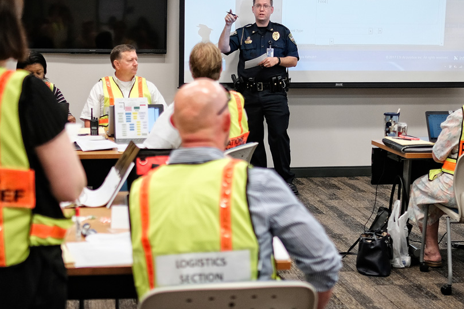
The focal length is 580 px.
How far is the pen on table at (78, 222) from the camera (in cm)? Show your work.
Endpoints: (77, 207), (78, 238)
Physical size ≈ 10.8 cm
Size in the image = √((78 - 77)² + (238 - 207)²) = 31 px
Depth = focal length × physical size / size in the image = 580 × 10.8 / 31 = 202.1 cm
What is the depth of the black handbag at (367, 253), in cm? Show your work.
Endpoints: (339, 253), (392, 253)
Physical size ≈ 32.5 cm
Size in the image = 392 - 339 = 53 px
Depth = focal length × physical size / size in the image = 580 × 32.5 / 53 = 355.7 cm
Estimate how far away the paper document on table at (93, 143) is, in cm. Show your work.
Endpoints: (76, 144), (117, 144)
Physical size ≈ 25.3 cm
Size in the image = 117 - 76 = 41 px
Depth = focal length × physical size / size in the image = 580 × 25.3 / 41 = 357.9 cm
